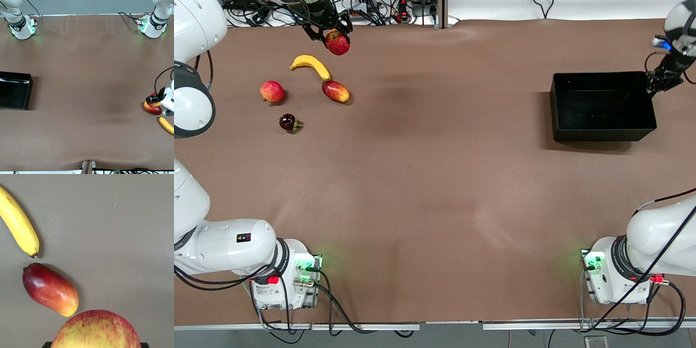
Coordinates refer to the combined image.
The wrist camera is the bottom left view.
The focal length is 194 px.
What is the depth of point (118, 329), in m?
0.132
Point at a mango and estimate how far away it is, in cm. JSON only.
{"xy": [50, 289], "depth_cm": 34.2}
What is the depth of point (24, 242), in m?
0.344
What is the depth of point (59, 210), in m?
0.368
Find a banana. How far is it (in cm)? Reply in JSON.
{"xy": [3, 208], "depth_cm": 32.6}
